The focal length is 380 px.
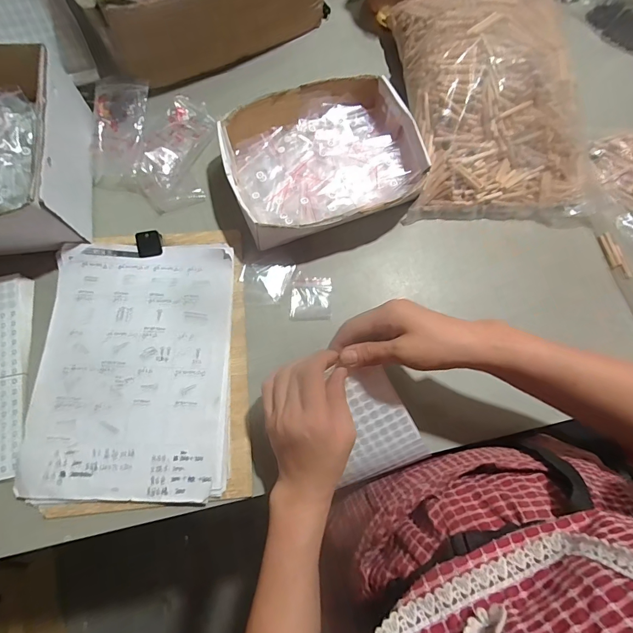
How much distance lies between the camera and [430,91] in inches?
19.71

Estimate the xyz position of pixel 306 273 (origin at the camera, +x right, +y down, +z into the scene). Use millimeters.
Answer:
(-12, -55, 492)

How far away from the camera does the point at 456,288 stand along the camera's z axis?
0.510m

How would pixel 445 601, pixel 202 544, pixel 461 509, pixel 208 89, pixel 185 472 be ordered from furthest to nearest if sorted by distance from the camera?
pixel 202 544, pixel 208 89, pixel 185 472, pixel 461 509, pixel 445 601

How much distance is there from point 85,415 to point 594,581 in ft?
1.508

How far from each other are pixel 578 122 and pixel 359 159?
302mm

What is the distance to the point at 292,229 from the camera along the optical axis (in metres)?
0.442

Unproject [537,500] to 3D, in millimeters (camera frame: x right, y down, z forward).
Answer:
(181, 151, 312)

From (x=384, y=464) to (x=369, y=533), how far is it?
0.252 feet

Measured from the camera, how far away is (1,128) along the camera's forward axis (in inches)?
17.52

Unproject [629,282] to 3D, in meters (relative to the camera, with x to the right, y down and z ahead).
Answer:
(0.420, -0.046, 0.511)

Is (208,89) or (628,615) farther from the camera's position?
(208,89)

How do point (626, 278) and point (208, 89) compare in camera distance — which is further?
point (208, 89)

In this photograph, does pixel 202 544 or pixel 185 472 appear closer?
pixel 185 472

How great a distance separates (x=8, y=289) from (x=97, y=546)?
0.953m

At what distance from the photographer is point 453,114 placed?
485 millimetres

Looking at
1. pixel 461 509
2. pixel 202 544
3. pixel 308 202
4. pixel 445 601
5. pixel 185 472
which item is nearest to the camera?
pixel 445 601

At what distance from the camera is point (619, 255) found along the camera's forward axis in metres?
0.519

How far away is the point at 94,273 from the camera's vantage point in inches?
18.25

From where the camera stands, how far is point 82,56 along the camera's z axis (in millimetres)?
546

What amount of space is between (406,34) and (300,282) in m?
0.398

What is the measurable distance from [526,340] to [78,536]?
1.645 ft

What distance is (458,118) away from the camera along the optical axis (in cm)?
48.6
